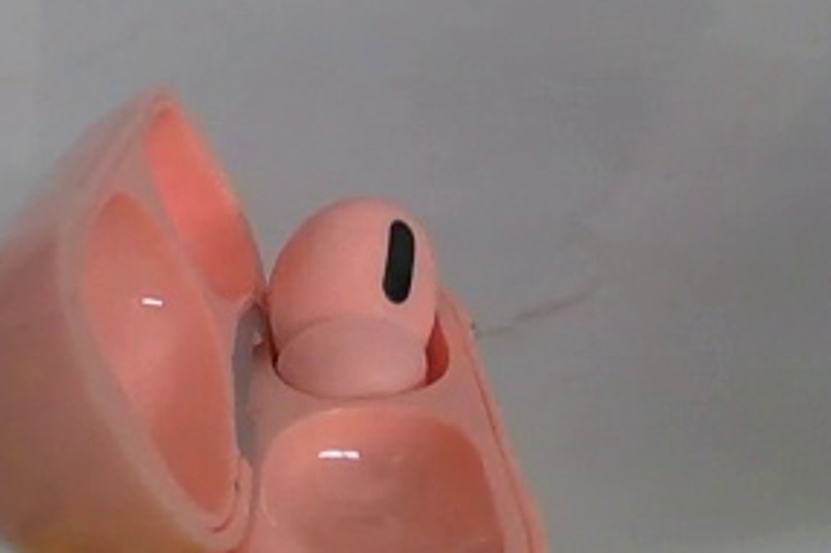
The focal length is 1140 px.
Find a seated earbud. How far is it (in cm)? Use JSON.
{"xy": [354, 276], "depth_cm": 9.5}
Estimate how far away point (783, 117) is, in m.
0.434
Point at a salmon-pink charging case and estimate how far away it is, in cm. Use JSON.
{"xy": [369, 551], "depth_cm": 7.9}
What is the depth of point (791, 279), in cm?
37.5
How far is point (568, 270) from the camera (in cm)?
35.5
